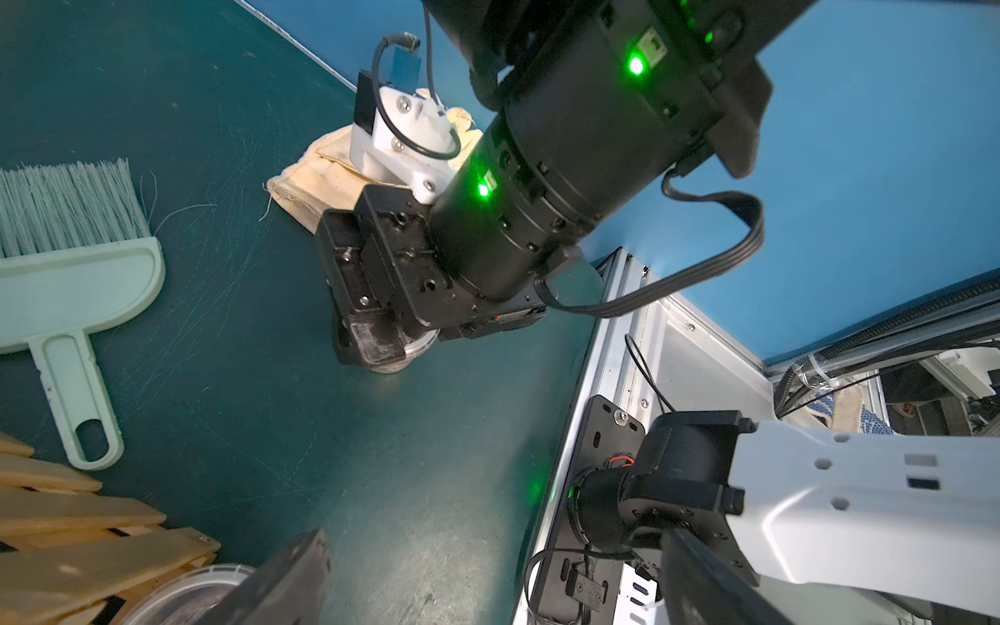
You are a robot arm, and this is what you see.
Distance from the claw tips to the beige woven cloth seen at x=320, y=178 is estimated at 12.3 inches.
